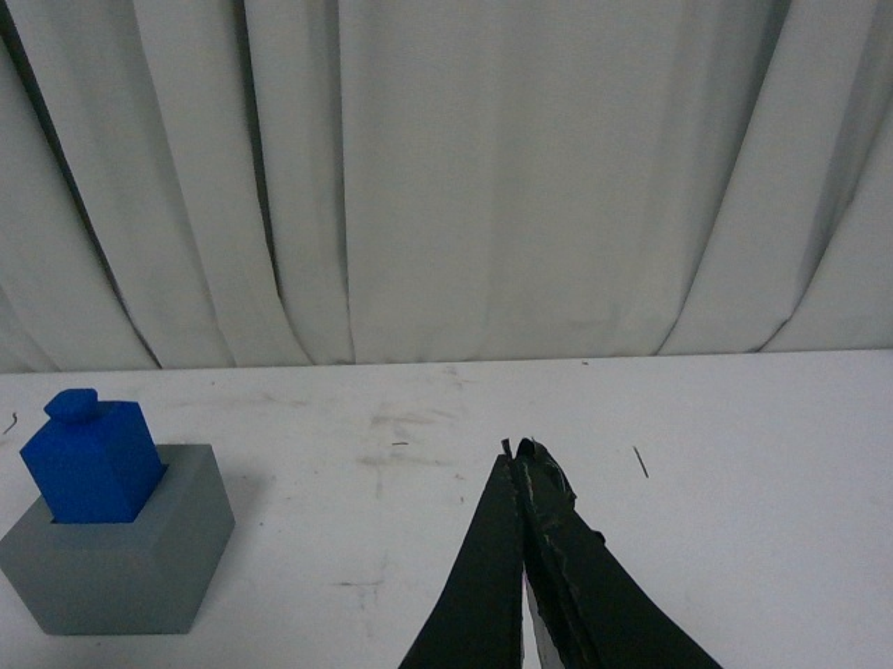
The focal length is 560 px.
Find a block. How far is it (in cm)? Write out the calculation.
Pixel: (94, 466)
Edge pixels: (61, 394), (126, 522)
Size in pixels = sqrt((126 - 61)^2 + (522 - 394)^2) = 144 px
Actual size ≈ 8.2 cm
Depth = focal length * actual size / size in pixels = 560 * 8.2 / 144 = 31.9 cm
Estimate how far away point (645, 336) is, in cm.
60.9
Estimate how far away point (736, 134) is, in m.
0.49
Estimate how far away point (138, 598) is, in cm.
32.4
